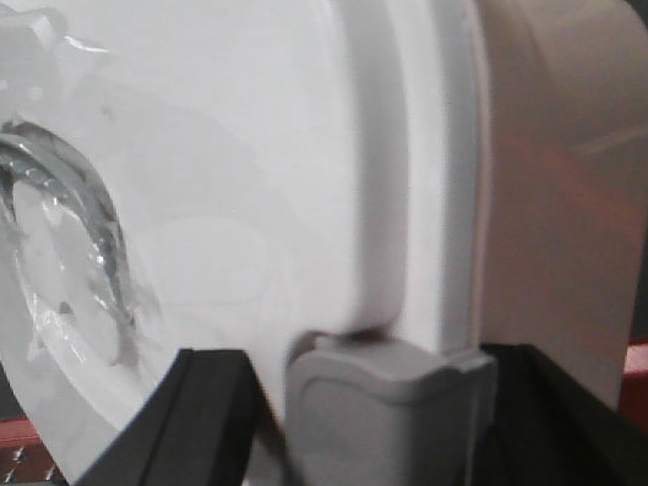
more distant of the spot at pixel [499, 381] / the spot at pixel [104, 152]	spot at pixel [104, 152]
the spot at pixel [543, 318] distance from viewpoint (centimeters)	11.1
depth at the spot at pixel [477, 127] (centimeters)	8.6
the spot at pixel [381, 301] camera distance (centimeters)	9.3
